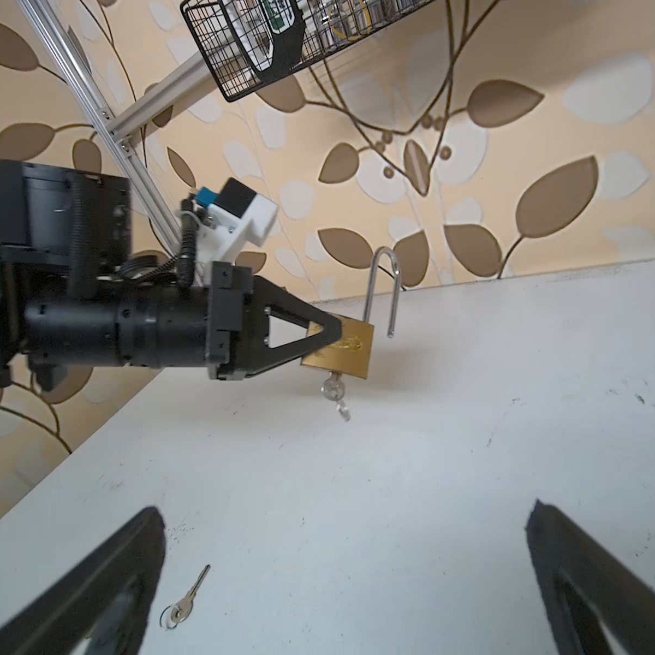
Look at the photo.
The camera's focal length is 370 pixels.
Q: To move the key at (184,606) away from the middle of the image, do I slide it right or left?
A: left
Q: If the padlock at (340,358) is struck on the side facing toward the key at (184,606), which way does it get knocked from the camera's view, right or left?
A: right
